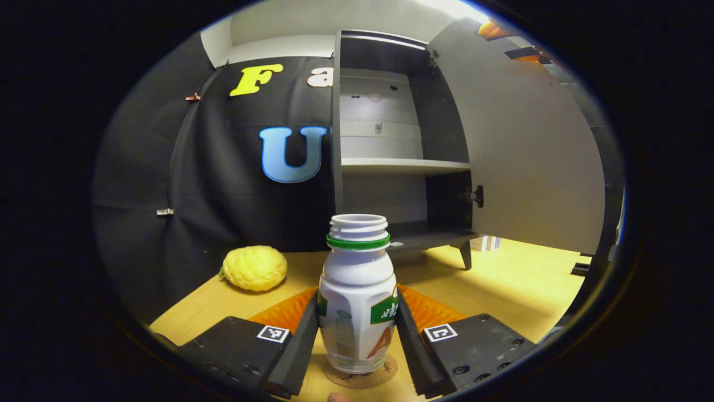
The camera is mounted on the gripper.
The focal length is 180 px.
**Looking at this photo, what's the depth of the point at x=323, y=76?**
About 46.4 centimetres.

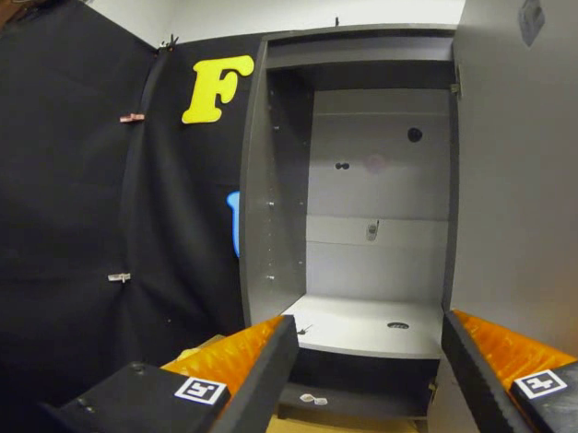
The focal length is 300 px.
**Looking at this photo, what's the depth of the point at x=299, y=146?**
About 62.4 centimetres.

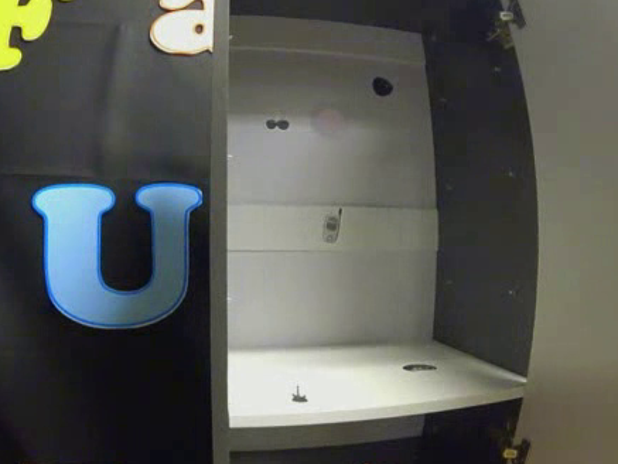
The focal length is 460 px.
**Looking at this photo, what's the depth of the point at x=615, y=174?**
About 36.7 centimetres.

